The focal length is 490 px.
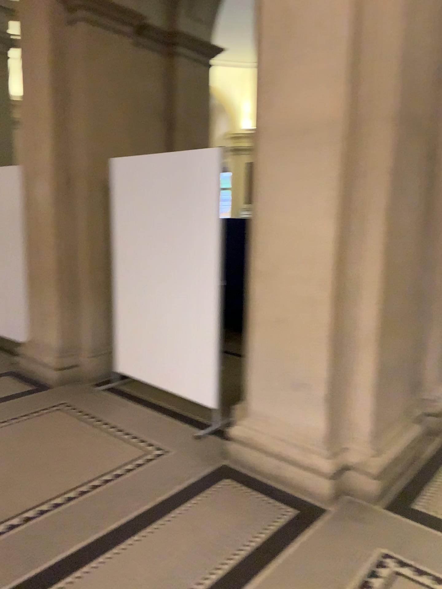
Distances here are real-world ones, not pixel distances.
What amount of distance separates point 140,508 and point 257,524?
603 millimetres

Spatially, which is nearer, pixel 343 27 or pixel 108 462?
pixel 343 27

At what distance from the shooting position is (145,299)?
153 inches

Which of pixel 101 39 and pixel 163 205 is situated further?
pixel 101 39

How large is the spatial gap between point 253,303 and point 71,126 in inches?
93.1

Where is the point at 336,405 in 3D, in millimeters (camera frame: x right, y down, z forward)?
(636, 625, 2725)

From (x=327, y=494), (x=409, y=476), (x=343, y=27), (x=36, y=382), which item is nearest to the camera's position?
(x=343, y=27)

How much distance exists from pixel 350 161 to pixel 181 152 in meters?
1.38

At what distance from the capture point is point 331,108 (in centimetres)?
242

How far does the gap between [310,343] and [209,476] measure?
986 millimetres

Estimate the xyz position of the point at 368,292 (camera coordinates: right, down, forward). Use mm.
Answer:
(770, -3, 2574)

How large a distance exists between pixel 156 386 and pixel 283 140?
7.23 ft

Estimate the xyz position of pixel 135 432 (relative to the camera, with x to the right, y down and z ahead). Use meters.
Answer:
(-0.59, 0.96, 3.36)

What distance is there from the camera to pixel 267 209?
275 centimetres

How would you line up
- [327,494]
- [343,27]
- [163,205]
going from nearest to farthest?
[343,27], [327,494], [163,205]

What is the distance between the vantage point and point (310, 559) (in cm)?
214

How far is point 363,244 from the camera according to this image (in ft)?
8.40

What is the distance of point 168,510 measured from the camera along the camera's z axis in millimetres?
2482

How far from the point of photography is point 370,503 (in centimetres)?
258

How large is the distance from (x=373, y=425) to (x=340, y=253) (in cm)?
96

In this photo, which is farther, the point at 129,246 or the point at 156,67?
the point at 156,67

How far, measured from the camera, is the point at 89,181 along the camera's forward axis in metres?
4.21

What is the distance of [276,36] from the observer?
2582 mm
